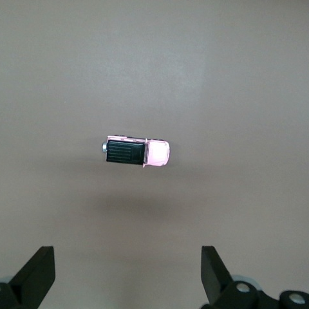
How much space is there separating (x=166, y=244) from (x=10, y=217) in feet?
1.136

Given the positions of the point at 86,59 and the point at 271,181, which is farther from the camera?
the point at 271,181

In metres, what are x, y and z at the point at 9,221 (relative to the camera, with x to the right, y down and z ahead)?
(-0.317, 0.147, 0.527)

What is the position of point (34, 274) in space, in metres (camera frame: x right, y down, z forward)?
(-0.060, 0.060, 0.121)

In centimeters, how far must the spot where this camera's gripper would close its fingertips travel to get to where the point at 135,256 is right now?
42.6

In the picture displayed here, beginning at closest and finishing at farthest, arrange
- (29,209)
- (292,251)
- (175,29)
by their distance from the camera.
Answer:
1. (175,29)
2. (29,209)
3. (292,251)

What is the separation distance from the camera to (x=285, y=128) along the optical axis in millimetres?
520

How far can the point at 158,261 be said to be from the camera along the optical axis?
0.559 m

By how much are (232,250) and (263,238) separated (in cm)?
7.3

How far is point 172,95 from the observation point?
0.498 m

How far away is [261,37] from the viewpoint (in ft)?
1.596

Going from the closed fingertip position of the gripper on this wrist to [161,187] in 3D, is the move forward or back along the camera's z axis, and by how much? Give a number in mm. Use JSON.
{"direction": "forward", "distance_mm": 368}

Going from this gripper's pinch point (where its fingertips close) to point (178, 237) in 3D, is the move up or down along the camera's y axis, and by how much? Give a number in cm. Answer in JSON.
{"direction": "down", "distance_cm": 11.9}

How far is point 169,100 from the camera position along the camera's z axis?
0.500 metres

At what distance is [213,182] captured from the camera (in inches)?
20.98

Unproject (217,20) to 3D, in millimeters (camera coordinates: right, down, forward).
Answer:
(120, -253, 477)

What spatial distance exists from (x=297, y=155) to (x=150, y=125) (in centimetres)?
31.5

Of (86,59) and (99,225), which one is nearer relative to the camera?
(86,59)

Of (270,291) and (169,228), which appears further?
(270,291)

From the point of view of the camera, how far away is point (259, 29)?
0.484 metres

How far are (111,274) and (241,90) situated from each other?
48.6 centimetres

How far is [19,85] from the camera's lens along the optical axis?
1.575 ft

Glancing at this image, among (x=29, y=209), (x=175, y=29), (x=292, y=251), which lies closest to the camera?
(x=175, y=29)

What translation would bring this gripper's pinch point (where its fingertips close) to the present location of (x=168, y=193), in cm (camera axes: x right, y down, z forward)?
(4.6, 1.9, 37.1)

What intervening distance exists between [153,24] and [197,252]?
0.485 metres

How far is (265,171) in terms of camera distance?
1.752 feet

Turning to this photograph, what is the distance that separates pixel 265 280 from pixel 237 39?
0.528 m
